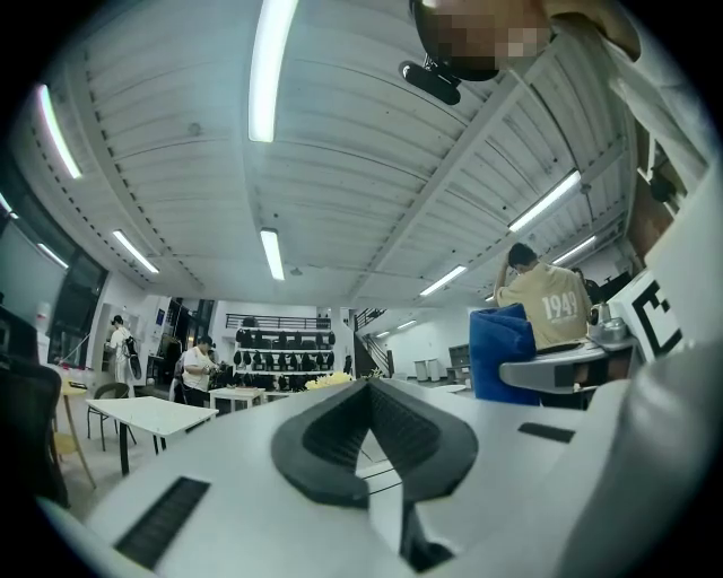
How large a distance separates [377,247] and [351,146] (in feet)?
5.156

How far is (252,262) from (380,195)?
2.345 m

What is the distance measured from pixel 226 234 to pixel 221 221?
23.9 centimetres

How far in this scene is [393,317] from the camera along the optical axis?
5.149 metres

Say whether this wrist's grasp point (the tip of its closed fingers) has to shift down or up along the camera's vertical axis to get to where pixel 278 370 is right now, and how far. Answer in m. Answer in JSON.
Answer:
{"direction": "down", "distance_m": 1.417}

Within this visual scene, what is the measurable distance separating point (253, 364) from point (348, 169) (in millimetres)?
3442

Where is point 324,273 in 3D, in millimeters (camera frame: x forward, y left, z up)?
(3195, 750, 372)

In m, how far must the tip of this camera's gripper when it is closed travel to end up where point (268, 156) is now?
1.978

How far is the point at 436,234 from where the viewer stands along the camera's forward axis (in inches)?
95.20

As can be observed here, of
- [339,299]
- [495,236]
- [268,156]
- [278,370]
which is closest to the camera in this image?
[268,156]

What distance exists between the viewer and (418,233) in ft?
7.813

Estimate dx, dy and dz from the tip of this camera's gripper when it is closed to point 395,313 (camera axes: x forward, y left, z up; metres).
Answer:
(5.024, -0.970, -0.566)

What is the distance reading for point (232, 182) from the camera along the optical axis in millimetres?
1362

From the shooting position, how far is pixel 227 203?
157.6 centimetres

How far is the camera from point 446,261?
10.147 feet

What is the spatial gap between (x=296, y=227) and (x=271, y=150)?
1032mm

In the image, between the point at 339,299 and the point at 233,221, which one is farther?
the point at 339,299

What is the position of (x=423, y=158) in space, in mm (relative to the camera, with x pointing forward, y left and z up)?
(1396, -592, 1354)

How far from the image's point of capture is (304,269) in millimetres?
2984

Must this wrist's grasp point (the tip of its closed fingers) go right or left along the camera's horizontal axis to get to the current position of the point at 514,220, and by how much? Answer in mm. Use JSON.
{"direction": "right", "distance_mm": 2003}

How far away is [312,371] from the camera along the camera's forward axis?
3.021 metres

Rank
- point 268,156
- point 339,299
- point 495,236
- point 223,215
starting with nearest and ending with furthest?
point 268,156 → point 223,215 → point 495,236 → point 339,299

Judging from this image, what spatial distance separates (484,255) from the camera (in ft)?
9.598

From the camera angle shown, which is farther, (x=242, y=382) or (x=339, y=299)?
(x=339, y=299)

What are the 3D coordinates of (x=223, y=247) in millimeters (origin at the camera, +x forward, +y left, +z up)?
(2185, 2215, 716)

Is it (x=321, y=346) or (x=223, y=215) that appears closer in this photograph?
(x=223, y=215)

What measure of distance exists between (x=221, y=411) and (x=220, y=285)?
2566 millimetres
